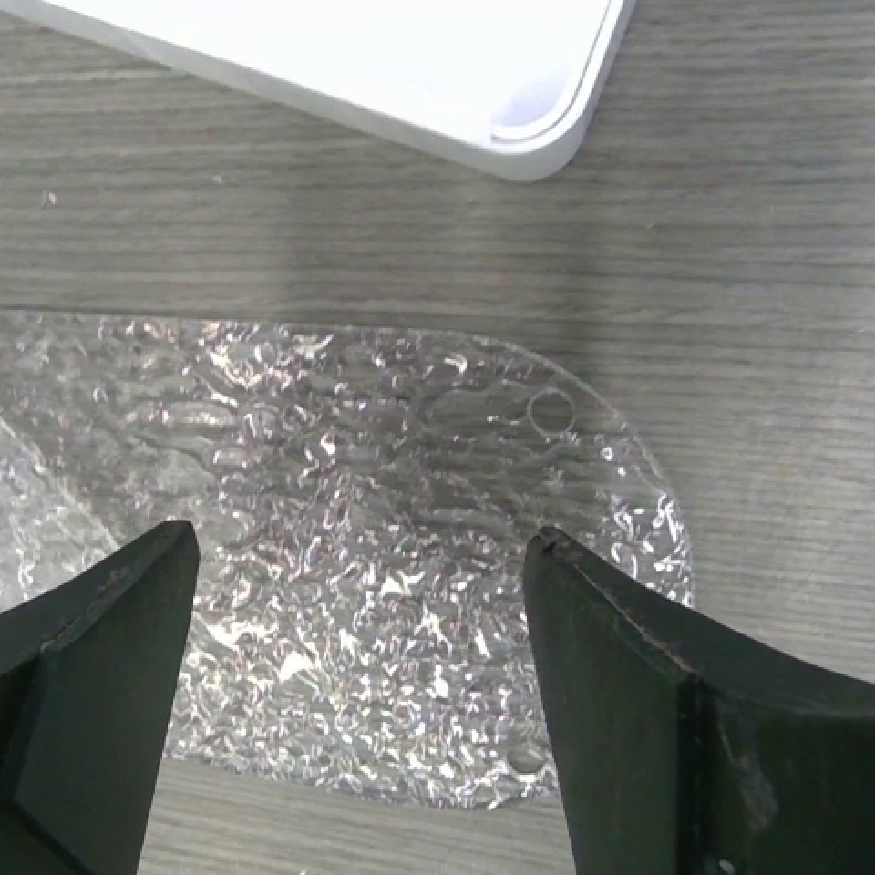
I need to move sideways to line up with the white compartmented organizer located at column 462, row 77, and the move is 2.3 cm to the right.
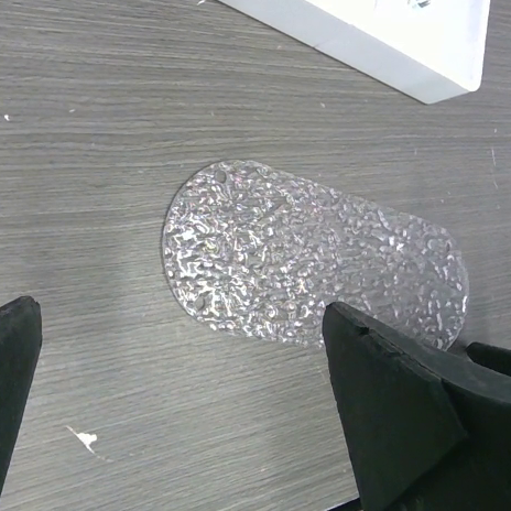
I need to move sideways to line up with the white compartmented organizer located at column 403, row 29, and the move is 18.1 cm to the right.
